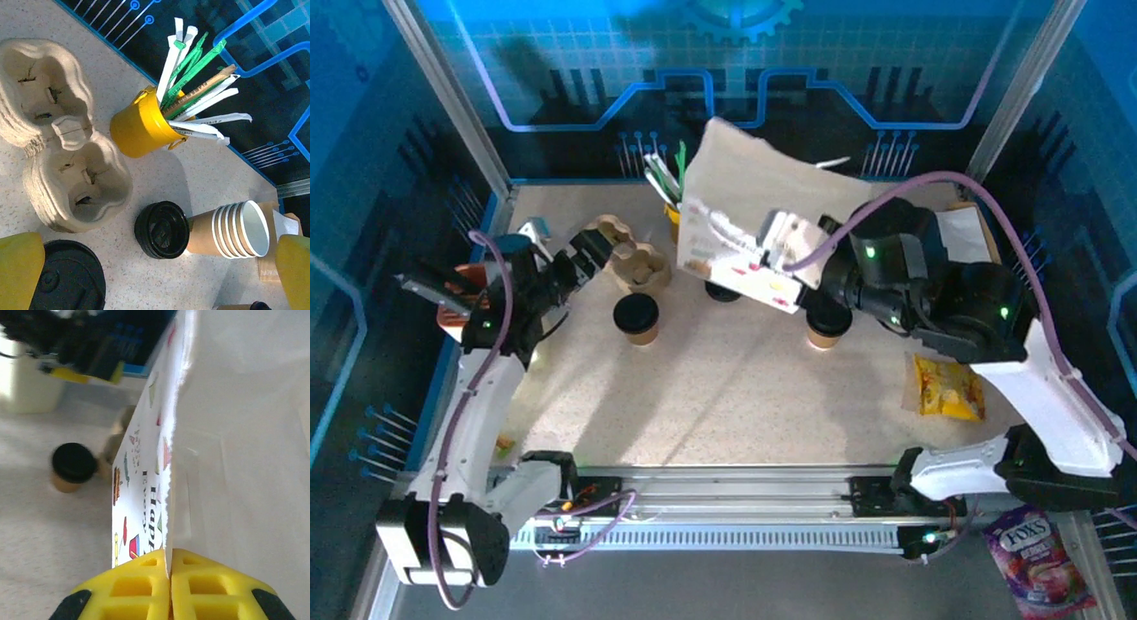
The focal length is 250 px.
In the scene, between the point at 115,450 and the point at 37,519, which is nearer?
the point at 37,519

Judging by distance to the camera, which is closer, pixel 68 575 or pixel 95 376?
pixel 95 376

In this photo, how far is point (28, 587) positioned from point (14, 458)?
261mm

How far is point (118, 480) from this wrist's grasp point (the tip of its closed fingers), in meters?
0.20

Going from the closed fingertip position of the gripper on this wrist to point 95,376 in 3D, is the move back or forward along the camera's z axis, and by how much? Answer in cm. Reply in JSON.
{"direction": "forward", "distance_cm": 23.8}

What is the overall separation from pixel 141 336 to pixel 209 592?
0.91 meters

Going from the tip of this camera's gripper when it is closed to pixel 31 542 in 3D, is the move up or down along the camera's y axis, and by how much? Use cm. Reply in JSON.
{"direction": "down", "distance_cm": 10.9}

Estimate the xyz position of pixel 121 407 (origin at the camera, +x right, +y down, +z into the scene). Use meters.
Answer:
(-0.101, -0.175, 0.782)

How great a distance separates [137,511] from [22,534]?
0.38 m

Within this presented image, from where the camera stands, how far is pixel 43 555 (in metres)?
0.48

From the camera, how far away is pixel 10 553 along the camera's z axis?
17.87 inches

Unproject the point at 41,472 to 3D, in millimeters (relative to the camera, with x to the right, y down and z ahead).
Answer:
(-247, 16, 558)

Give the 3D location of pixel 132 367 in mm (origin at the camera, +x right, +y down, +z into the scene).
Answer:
(-83, -364, 953)

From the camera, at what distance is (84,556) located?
0.51 metres

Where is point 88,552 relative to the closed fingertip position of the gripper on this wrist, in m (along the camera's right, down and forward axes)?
(-0.141, 0.143, 0.429)

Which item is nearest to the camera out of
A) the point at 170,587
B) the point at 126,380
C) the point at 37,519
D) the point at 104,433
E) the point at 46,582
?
the point at 170,587

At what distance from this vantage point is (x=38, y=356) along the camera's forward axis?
1.122 ft

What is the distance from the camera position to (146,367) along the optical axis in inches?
38.26

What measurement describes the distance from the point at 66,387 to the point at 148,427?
2.036 ft

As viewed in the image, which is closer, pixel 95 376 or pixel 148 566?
pixel 148 566

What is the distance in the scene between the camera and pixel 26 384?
538 mm

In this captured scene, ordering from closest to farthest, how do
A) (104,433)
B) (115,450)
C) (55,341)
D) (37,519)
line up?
1. (55,341)
2. (37,519)
3. (115,450)
4. (104,433)

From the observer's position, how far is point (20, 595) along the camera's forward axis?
430mm

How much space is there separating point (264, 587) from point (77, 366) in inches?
12.78

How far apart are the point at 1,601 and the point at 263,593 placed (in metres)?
0.49

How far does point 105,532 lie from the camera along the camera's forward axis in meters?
0.56

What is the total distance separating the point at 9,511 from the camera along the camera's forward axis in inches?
19.25
